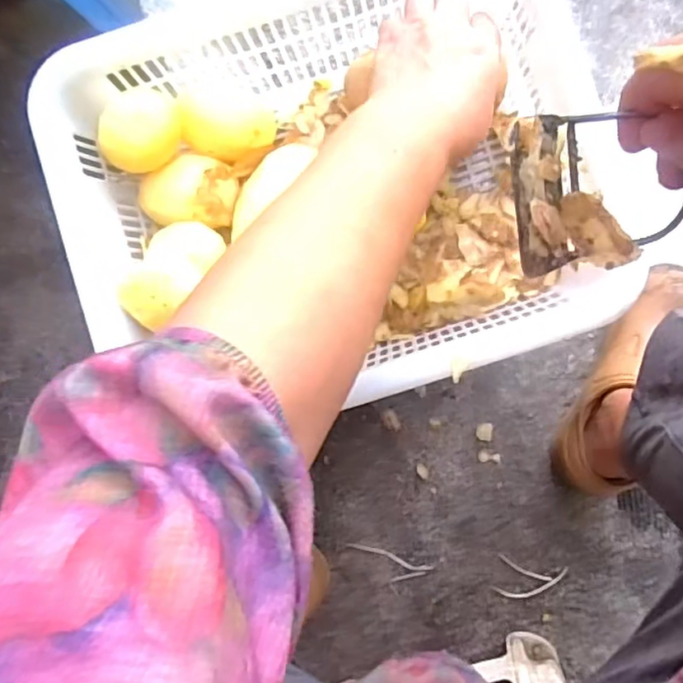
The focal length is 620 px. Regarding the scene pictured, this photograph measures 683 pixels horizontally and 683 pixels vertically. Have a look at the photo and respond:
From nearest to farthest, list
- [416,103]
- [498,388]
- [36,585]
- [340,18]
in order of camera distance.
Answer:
1. [36,585]
2. [416,103]
3. [340,18]
4. [498,388]

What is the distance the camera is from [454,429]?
69.4 cm

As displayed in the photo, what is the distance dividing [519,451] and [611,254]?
0.49m

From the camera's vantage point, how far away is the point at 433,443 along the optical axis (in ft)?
2.29

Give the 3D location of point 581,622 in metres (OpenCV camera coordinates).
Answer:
(0.265, 0.308, 0.682)

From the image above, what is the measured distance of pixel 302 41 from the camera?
17.09 inches

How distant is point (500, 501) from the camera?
691 millimetres

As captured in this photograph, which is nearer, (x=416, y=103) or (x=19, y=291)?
(x=416, y=103)

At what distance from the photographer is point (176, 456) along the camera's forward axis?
0.21 meters

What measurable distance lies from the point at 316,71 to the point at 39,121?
0.20 metres

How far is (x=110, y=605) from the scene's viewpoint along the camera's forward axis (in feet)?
0.58

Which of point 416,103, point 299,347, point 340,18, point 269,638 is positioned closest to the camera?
point 269,638

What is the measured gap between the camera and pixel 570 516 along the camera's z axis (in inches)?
27.05

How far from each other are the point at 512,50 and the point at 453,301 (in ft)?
0.60

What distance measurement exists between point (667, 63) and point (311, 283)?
0.15 metres

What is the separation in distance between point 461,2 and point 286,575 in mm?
361

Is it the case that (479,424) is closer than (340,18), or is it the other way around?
(340,18)

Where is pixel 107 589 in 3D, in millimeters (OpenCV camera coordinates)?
(-62, 67, 181)

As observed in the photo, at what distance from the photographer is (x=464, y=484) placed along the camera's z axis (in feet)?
2.28

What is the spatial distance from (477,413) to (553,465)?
10.1 centimetres

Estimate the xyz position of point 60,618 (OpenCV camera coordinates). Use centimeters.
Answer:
(-7.1, 7.1, 17.3)

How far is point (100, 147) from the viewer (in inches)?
16.98
